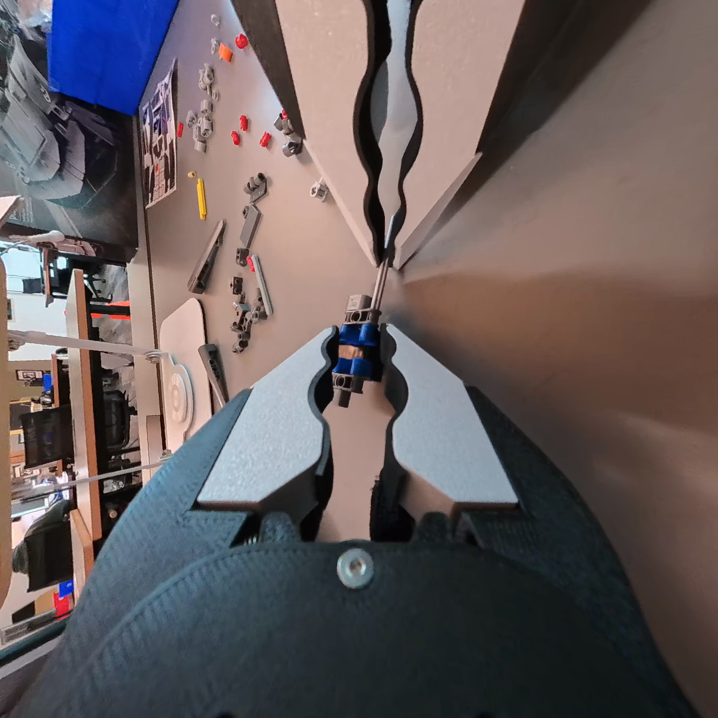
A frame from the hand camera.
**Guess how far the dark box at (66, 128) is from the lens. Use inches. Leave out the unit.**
18.3

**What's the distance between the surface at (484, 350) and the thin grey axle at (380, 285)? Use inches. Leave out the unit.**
2.3

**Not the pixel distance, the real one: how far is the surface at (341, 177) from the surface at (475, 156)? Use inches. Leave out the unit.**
1.8

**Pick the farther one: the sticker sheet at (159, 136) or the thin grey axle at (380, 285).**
sticker sheet

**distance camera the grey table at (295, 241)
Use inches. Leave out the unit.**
8.6

